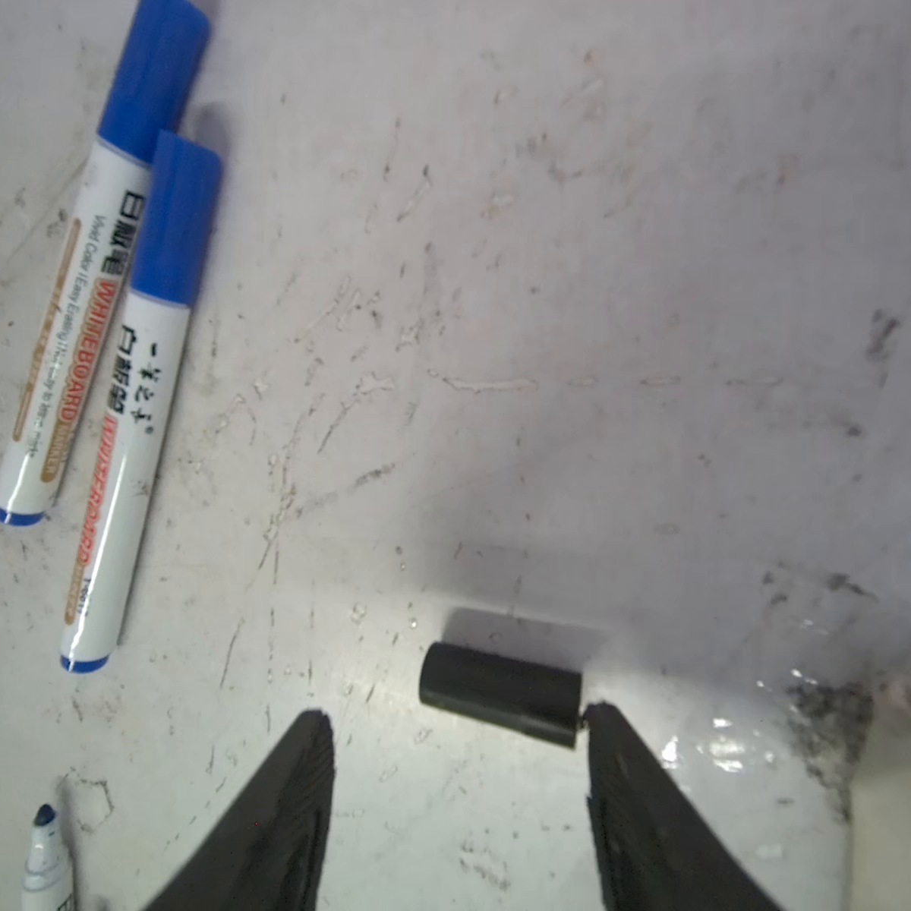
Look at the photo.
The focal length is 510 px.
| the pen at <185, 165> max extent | 0.134 m. |
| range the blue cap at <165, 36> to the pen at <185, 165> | 0.026 m. |
